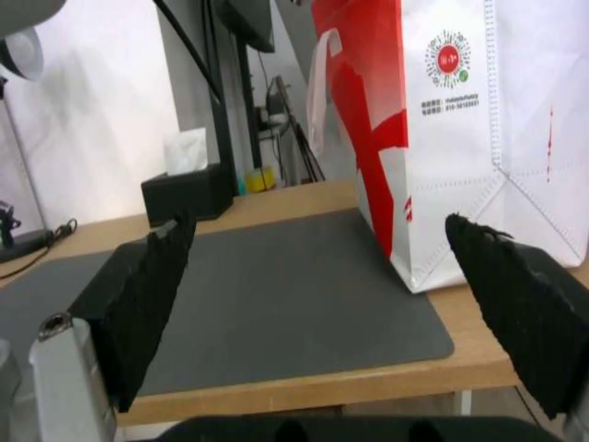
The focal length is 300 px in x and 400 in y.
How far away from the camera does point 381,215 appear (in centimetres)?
37.8

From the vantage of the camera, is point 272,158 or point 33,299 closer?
point 33,299

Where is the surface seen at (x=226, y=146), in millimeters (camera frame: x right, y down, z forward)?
(-241, -191, 1023)

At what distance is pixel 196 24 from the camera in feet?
3.525

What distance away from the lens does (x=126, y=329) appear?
0.261 feet

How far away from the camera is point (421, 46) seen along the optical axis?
1.022 feet

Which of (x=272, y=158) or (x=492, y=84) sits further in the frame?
(x=272, y=158)

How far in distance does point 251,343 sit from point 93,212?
2.973 feet

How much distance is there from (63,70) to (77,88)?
52mm

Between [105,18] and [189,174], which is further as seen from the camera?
[105,18]

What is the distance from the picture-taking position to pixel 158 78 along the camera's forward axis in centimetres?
88.4

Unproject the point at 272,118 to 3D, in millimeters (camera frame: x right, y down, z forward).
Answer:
(-207, -680, 2633)

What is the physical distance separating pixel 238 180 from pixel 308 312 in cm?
83.7

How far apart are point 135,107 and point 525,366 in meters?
1.035

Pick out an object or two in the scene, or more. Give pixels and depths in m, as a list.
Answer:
- black tissue box [184,193]: 0.763 m
- table [289,393]: 0.296 m
- dark grey mat [275,301]: 0.412 m

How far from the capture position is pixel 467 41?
30.7 cm

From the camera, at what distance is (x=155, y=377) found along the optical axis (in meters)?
0.332

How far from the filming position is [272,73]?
115.46 inches
